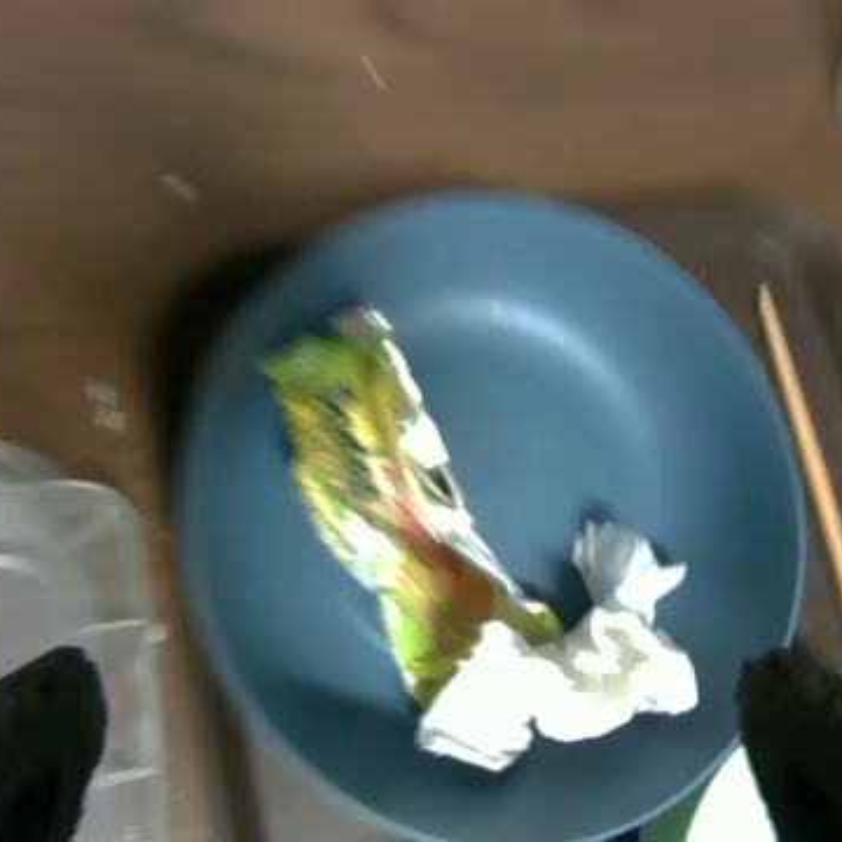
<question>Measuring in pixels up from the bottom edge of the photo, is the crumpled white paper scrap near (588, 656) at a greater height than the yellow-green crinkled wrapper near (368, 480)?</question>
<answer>no</answer>
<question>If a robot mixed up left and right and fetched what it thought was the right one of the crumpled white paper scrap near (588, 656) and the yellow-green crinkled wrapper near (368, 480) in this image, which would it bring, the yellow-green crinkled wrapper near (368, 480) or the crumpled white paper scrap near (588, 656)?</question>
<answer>the yellow-green crinkled wrapper</answer>
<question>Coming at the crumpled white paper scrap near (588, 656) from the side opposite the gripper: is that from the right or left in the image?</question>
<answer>right</answer>
